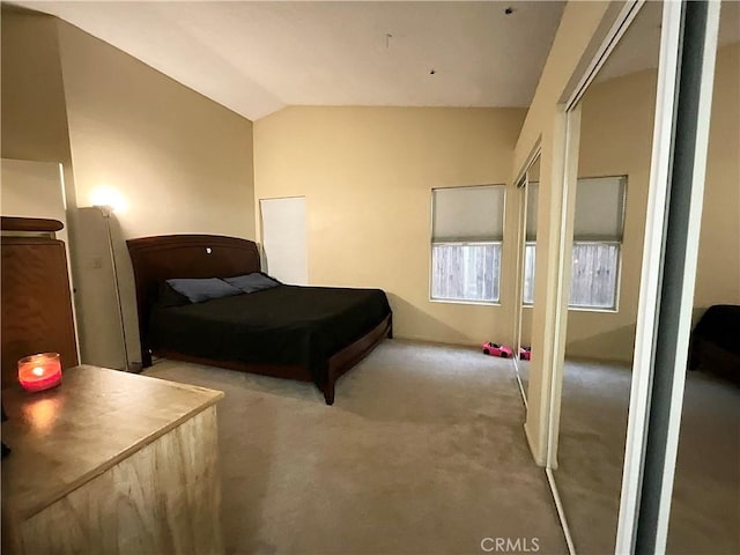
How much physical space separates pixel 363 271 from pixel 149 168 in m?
2.72

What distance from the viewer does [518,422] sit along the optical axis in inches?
95.7

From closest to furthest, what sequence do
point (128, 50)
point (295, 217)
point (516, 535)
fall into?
1. point (516, 535)
2. point (128, 50)
3. point (295, 217)

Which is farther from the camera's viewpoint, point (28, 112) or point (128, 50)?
point (128, 50)

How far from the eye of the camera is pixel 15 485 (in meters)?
0.74

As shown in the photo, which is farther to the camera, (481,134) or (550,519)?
(481,134)

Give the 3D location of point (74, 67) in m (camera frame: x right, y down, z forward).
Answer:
(-2.59, -1.84, 3.02)

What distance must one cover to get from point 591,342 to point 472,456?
0.99 metres

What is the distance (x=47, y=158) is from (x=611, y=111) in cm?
403

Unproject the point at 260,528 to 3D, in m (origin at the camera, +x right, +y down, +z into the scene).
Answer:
(-0.49, 1.13, 1.55)

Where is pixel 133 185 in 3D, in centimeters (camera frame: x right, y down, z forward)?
(-246, -96, 358)

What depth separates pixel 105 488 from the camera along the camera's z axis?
86cm

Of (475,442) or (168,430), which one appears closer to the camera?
(168,430)

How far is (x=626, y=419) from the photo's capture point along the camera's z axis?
1.11 meters

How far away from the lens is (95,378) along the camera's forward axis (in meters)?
1.27

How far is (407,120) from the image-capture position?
4.27 meters

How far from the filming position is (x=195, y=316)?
10.6 ft

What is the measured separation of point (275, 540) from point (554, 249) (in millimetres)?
1914

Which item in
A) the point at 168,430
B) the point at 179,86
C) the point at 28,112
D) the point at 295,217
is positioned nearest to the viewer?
the point at 168,430

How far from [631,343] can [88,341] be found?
4.07 meters

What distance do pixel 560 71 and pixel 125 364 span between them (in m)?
4.31

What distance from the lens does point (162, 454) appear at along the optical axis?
1003 millimetres

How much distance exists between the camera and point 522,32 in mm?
2424
